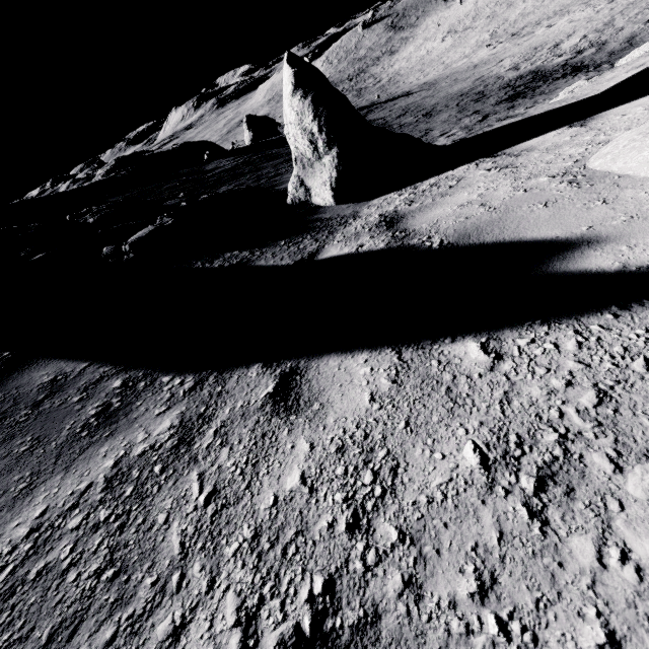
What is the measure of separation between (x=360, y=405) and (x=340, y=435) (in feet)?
0.61

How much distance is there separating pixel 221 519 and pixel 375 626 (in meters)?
0.75

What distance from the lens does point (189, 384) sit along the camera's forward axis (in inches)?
94.3

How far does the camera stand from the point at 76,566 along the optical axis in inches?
54.9

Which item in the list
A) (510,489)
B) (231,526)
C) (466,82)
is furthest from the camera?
(466,82)

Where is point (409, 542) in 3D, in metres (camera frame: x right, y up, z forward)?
(0.27, -0.71, 1.05)

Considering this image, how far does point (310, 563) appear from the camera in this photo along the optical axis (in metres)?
1.11

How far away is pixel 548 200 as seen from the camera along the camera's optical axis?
8.61 ft

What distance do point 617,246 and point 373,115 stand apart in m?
24.3

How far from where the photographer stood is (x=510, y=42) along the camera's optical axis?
30641mm

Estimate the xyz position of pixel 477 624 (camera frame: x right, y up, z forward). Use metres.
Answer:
(0.40, -0.78, 0.84)

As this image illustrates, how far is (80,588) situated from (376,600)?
1213 millimetres

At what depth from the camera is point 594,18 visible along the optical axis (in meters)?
20.5

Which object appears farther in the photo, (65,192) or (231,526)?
(65,192)

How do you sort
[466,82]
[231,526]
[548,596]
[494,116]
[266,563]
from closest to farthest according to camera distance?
[548,596] → [266,563] → [231,526] → [494,116] → [466,82]

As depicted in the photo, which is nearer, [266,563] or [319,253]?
[266,563]

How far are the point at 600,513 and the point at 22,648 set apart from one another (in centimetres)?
200

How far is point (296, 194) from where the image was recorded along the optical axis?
6.58 metres

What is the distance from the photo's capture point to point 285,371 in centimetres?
208

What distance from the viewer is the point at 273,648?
0.96m

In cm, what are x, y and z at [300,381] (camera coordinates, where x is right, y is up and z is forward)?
(-14, -34, 194)

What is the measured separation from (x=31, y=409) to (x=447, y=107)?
19.2 meters

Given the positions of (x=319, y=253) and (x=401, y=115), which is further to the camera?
(x=401, y=115)
